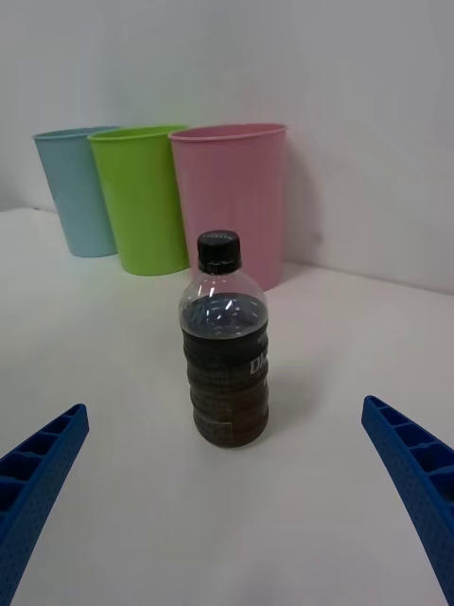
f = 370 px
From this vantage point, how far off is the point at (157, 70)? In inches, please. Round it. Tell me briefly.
Depth: 25 in.

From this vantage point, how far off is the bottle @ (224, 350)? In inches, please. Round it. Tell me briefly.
Depth: 11 in.

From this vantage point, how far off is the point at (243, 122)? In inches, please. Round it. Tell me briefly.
Depth: 23 in.

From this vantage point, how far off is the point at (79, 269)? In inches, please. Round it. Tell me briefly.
Depth: 27 in.

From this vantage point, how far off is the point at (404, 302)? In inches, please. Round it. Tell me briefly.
Depth: 20 in.

